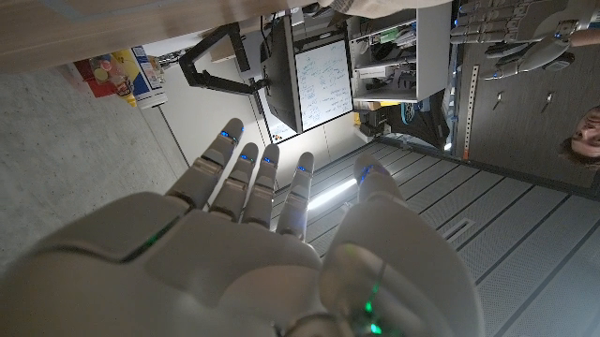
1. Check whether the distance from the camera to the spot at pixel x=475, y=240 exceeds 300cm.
no
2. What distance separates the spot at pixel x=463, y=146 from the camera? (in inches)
93.1in
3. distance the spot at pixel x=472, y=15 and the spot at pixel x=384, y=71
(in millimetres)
2161mm
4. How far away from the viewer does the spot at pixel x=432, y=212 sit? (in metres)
1.919m
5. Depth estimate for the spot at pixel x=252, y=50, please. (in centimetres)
136.1cm
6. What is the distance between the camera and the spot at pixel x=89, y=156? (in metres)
0.627m
